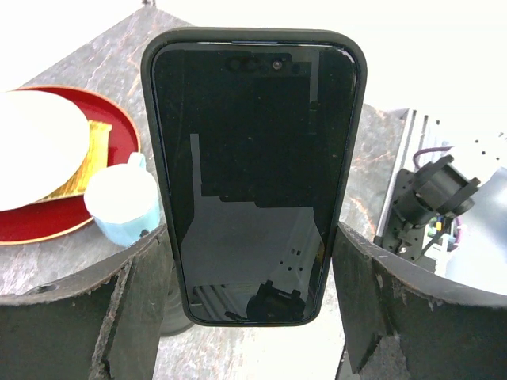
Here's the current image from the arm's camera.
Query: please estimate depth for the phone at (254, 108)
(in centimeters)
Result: 10.9 centimeters
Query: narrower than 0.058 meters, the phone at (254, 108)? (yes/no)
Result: no
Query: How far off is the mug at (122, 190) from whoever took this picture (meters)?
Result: 0.378 meters
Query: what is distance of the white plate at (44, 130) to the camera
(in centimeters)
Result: 48.4 centimeters
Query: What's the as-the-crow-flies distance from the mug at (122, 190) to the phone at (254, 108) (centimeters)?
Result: 31.7 centimeters
